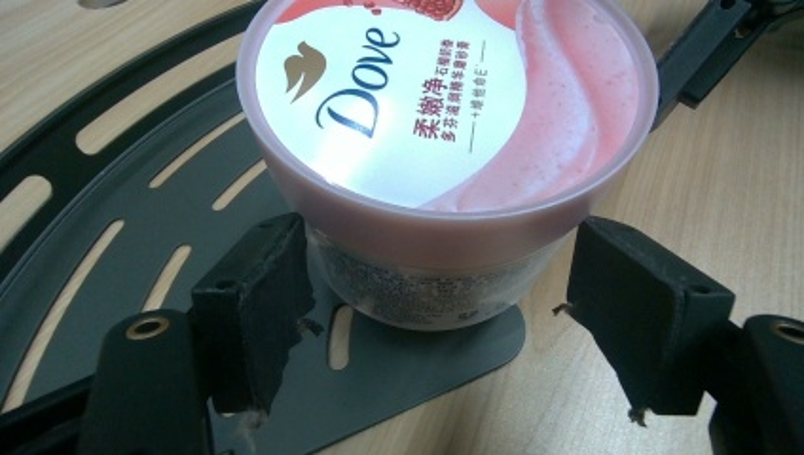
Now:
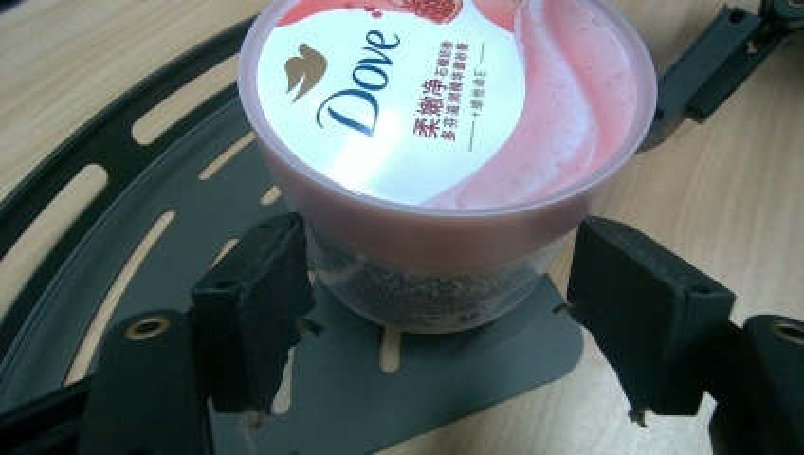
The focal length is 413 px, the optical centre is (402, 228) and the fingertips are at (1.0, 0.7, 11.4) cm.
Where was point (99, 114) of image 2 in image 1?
[42, 122]
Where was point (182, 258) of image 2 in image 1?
[132, 267]
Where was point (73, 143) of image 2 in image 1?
[12, 152]
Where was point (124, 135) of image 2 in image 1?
[68, 145]
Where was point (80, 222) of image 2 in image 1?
[22, 235]
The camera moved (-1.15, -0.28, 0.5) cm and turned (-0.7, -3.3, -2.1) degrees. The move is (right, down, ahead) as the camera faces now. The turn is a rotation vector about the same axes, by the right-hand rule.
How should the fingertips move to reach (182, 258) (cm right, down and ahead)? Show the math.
Match in image 1: (132, 267)
Lens distortion: small, but the shift is too small to rely on once the turn is undone
Depth by eye ≈ 18.3 cm
Right of the camera = (x − centre x) × depth / focal length = (182 − 402) × 18.3 / 413 = -9.7 cm
Down from the camera = (y − centre y) × depth / focal length = (258 − 228) × 18.3 / 413 = 1.3 cm
From the fingertips = (right, down, depth) − fingertips = (-9.7, 1.3, 18.3) − (1.0, 0.7, 11.4) = (-10.7, 0.6, 6.9) cm
Between the fingers? no
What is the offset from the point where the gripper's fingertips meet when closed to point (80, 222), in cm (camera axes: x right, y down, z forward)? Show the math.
Match in image 1: (22, 235)
Lens distortion: small, but the shift is too small to rely on once the turn is undone
Depth by eye ≈ 18.7 cm
Right of the camera = (x − centre x) × depth / focal length = (80 − 402) × 18.7 / 413 = -14.6 cm
Down from the camera = (y − centre y) × depth / focal length = (222 − 228) × 18.7 / 413 = -0.3 cm
From the fingertips = (right, down, depth) − fingertips = (-14.6, -0.3, 18.7) − (1.0, 0.7, 11.4) = (-15.6, -1.0, 7.3) cm
Between the fingers? no
